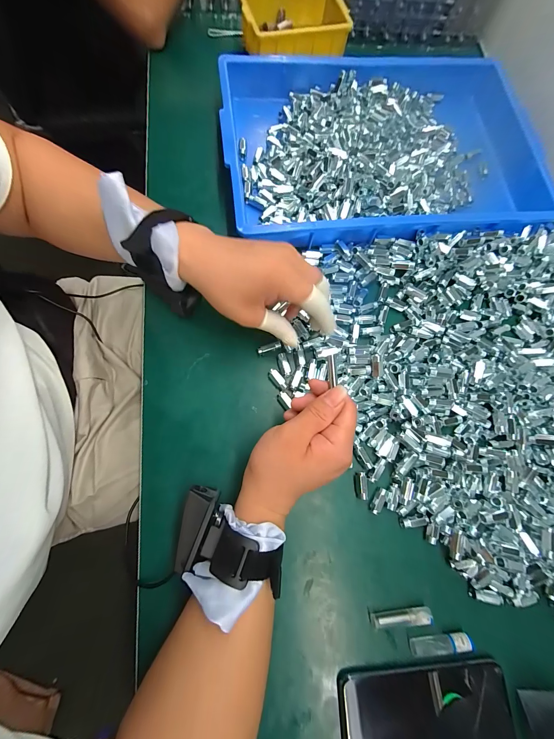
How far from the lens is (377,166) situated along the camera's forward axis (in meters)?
0.37

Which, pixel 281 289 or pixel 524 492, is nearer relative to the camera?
pixel 281 289

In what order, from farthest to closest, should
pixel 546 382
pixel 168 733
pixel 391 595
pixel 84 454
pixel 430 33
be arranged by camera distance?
pixel 430 33 > pixel 84 454 > pixel 546 382 > pixel 391 595 > pixel 168 733

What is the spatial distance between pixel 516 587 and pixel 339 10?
0.79 meters

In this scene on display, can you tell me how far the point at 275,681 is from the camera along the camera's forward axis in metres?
0.24

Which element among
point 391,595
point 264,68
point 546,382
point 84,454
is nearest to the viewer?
point 391,595

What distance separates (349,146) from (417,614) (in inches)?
21.30

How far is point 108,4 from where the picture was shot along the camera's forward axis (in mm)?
429

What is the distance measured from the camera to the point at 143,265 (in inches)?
10.43

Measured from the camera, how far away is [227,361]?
1.059ft

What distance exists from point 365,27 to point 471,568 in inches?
31.36

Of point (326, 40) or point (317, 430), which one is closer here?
point (317, 430)

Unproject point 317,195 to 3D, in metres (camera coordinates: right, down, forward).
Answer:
(0.052, -0.224, 0.372)

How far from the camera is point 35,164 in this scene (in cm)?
26.5

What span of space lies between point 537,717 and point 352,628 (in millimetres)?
169

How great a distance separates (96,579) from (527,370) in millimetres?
795

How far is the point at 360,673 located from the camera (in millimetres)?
243

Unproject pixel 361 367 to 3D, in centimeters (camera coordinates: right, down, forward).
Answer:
(9.6, 0.0, 32.0)

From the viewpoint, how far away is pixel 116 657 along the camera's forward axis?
417 mm

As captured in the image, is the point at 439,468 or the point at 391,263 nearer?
the point at 439,468

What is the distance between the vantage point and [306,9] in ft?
1.44

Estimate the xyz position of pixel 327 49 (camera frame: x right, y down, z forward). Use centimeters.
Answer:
(7.3, -46.8, 43.3)

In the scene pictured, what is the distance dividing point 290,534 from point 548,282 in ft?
1.45
